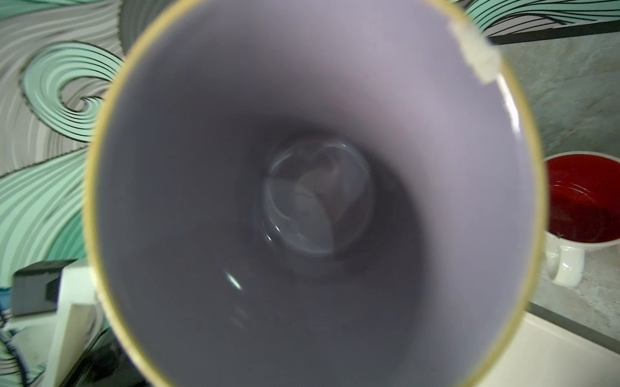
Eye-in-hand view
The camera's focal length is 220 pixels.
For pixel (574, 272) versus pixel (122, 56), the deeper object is pixel (122, 56).
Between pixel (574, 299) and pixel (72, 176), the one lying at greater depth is pixel (72, 176).
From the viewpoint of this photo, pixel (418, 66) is 5.4 cm away.
